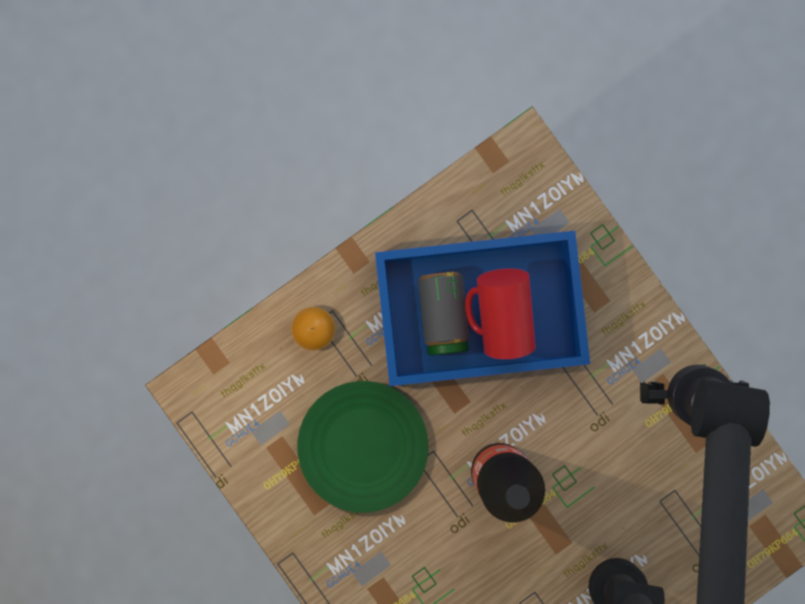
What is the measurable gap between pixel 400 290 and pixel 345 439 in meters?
0.245

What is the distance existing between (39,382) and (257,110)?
0.758 metres

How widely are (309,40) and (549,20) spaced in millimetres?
526

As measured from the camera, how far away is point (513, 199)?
6.322ft

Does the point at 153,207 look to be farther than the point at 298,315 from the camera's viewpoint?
Yes

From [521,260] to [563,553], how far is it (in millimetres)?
455

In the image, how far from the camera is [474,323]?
1870mm

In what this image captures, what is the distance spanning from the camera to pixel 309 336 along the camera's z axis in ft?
6.106

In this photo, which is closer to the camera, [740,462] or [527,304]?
[740,462]

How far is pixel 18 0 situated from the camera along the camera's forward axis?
107.12 inches

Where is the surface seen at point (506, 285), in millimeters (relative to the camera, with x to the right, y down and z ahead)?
(148, -23, 1773)

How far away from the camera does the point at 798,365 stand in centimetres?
270.2

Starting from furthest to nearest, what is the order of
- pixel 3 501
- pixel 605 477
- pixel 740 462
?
pixel 3 501 > pixel 605 477 > pixel 740 462

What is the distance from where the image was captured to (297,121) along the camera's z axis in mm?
2714

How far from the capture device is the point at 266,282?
270.5 centimetres

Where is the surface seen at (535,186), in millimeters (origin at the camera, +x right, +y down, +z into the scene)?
(206, -179, 1928)

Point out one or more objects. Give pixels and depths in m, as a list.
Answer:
- mug (504, 313): 1.785 m
- plate (362, 446): 1.913 m

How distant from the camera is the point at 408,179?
106.75 inches
